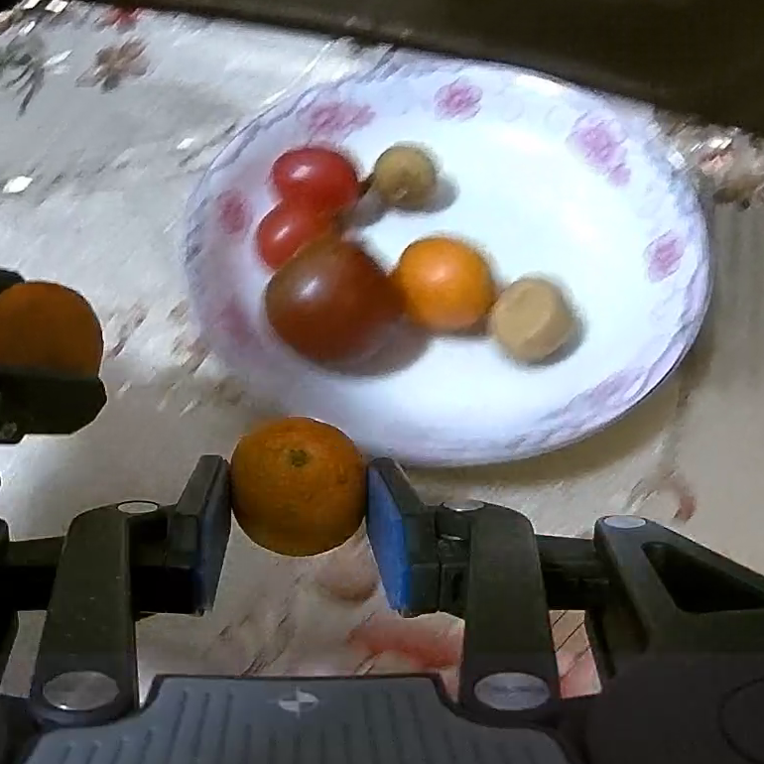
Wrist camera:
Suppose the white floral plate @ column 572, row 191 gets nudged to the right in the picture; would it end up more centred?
No.
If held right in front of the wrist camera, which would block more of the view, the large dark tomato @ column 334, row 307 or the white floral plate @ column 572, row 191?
The white floral plate.
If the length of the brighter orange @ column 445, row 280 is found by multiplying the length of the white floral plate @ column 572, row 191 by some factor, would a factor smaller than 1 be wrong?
No.
